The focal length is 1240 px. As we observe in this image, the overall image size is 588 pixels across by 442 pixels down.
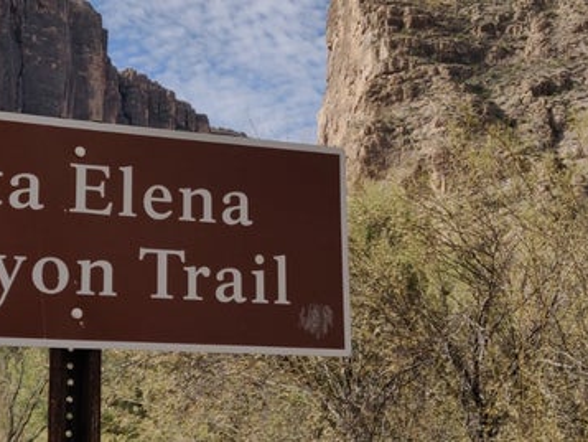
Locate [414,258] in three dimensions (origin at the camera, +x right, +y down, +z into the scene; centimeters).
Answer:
(130, 40, 1348)

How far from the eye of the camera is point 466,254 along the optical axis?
13462 millimetres

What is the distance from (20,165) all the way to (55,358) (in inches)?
15.2

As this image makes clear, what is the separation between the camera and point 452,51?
71625 mm

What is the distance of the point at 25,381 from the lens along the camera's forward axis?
1008 inches

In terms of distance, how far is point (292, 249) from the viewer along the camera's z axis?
2.61 metres

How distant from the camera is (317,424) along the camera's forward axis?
524 inches

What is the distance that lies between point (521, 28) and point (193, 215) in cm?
7179

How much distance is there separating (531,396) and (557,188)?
283cm

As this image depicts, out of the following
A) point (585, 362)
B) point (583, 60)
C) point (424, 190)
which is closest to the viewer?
point (585, 362)

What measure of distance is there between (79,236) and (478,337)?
10.4m

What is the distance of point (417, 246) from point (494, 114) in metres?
47.2

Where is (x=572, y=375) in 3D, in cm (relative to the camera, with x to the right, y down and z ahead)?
(260, 144, 1166)

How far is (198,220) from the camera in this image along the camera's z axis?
2.54 meters

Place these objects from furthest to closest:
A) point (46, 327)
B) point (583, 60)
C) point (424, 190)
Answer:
point (583, 60)
point (424, 190)
point (46, 327)

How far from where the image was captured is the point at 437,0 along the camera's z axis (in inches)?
3103

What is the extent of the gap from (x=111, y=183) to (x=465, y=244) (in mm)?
11274

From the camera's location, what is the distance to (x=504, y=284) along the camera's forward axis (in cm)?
1282

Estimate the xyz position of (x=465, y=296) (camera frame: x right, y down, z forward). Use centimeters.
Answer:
(185, 81, 1345)

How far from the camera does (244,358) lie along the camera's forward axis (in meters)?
13.5

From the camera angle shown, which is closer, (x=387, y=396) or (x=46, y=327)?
(x=46, y=327)

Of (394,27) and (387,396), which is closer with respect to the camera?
(387,396)

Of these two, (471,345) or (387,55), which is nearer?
(471,345)
